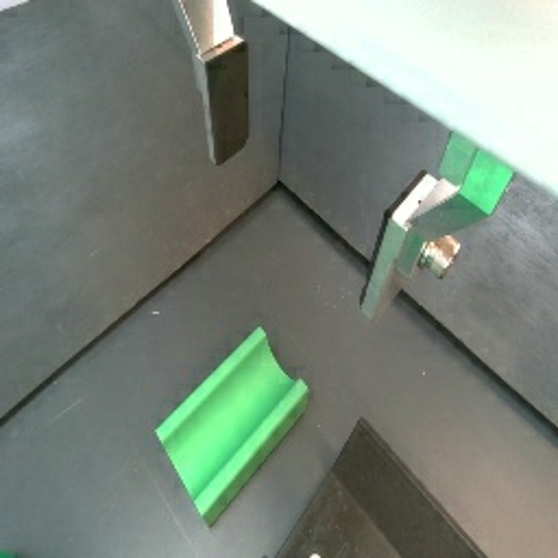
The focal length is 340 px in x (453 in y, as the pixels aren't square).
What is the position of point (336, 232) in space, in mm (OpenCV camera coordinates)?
(70, -40, 373)

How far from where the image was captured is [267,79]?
39.2 cm

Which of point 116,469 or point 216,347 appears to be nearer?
point 116,469

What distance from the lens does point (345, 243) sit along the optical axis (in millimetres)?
377

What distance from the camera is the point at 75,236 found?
29.9 centimetres

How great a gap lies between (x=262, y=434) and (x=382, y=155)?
23.8 centimetres

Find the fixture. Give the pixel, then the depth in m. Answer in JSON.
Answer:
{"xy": [229, 426], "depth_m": 0.266}

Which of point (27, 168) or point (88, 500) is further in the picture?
point (27, 168)

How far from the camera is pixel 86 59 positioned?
11.75 inches

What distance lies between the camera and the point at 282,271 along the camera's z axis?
1.176 feet

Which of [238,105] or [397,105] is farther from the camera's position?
[397,105]

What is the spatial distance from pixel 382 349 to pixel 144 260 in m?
0.24

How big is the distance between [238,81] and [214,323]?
0.20 meters

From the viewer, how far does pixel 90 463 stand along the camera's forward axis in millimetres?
268

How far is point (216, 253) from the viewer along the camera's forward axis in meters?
0.37

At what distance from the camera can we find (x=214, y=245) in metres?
0.37

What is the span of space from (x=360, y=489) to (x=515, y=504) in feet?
0.40

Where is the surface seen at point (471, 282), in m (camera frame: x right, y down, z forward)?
(0.180, 0.001, 0.306)
